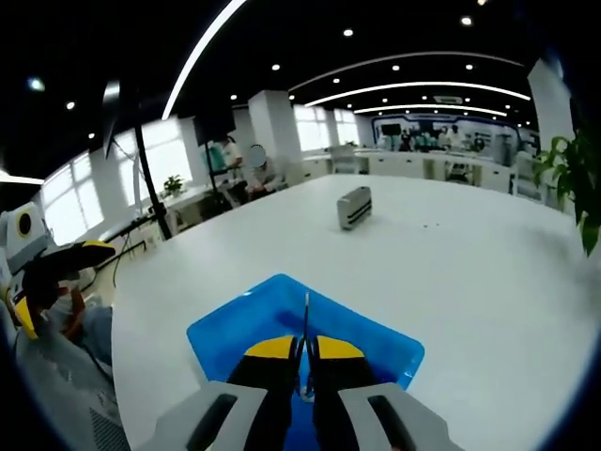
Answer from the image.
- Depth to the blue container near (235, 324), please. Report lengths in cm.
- Along the camera's viewing axis, the blue container near (235, 324) is 18.5 centimetres out.
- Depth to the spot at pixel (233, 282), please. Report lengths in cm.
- Along the camera's viewing axis, the spot at pixel (233, 282) is 30.4 centimetres out.
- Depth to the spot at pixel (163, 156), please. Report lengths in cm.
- Along the camera's viewing axis, the spot at pixel (163, 156) is 308.2 centimetres out.
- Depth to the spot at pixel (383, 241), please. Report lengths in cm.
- Along the camera's viewing axis, the spot at pixel (383, 241) is 34.2 centimetres out.
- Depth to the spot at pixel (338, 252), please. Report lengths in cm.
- Along the camera's viewing axis, the spot at pixel (338, 252) is 33.9 centimetres out.
